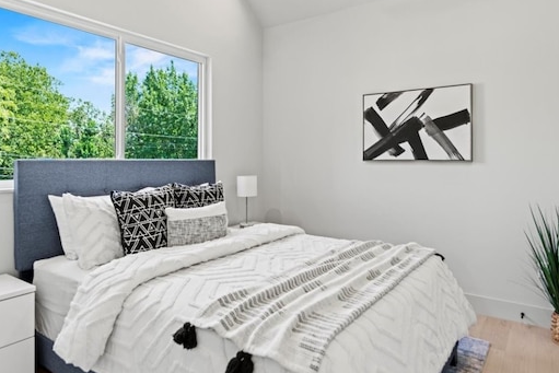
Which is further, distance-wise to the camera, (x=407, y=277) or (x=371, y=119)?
(x=371, y=119)

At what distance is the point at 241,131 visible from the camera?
4.28 m

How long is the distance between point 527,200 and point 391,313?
6.88 ft

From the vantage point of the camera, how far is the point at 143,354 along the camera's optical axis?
168 centimetres

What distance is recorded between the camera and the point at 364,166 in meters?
3.89

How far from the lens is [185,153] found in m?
3.82

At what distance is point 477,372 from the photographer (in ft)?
7.96

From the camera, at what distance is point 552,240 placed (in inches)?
119

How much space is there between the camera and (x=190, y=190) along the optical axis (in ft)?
9.78

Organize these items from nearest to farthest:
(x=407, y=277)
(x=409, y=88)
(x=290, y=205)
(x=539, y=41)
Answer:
1. (x=407, y=277)
2. (x=539, y=41)
3. (x=409, y=88)
4. (x=290, y=205)

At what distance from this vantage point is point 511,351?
8.93 ft

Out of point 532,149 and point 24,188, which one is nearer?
point 24,188

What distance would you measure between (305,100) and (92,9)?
2.13 meters

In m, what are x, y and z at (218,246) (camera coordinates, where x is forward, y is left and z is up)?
(2.44, 0.37, -0.36)

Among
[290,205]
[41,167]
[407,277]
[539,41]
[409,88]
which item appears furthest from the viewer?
[290,205]

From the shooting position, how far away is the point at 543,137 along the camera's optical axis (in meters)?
3.06

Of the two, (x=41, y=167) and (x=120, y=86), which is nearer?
(x=41, y=167)

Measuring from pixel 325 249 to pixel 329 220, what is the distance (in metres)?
1.54

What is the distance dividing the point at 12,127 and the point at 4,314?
1.22 metres

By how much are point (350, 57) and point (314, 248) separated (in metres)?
2.14

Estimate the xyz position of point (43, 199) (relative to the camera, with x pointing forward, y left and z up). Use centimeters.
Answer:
(256, 148, -8)

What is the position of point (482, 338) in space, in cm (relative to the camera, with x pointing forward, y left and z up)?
(291, -144, -107)

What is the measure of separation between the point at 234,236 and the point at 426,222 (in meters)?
1.78
